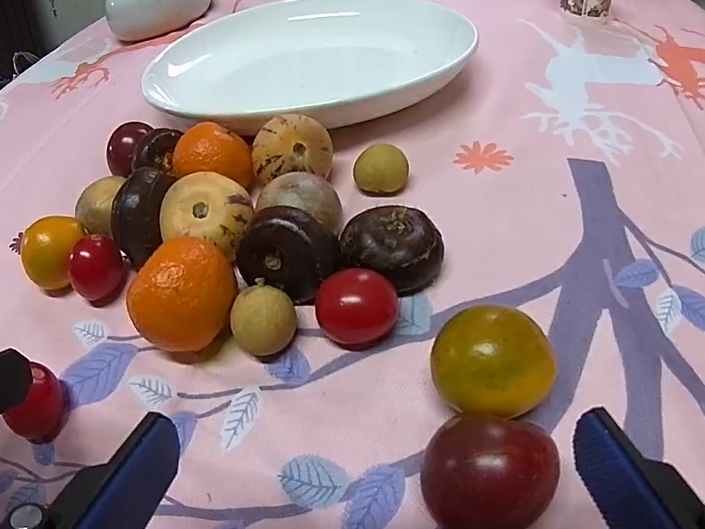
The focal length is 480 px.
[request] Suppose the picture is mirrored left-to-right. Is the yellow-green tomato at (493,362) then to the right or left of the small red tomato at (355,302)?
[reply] left
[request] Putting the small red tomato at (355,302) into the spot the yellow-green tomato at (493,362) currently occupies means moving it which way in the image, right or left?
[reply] right
